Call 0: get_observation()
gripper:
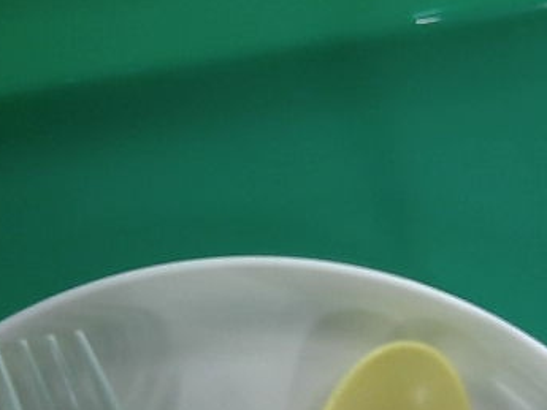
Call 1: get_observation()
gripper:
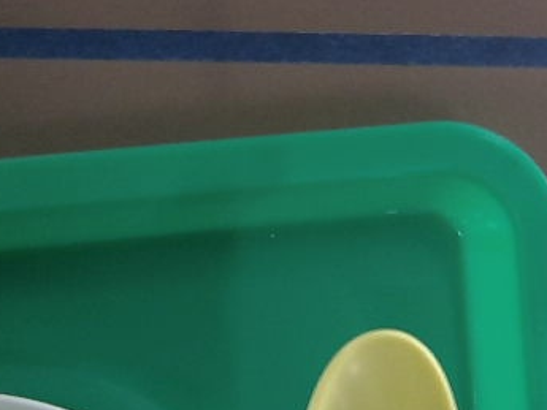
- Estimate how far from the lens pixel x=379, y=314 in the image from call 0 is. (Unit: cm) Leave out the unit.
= 13.6
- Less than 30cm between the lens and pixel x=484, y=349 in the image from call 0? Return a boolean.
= True
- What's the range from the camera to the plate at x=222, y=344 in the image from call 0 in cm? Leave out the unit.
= 14.5
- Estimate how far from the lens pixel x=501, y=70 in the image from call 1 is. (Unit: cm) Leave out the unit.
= 24.1
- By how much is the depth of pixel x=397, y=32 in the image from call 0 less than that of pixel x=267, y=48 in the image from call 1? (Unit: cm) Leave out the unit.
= 9.0
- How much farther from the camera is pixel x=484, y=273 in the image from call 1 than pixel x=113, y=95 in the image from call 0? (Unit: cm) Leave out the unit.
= 7.0
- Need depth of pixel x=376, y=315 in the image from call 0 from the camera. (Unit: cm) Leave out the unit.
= 13.7
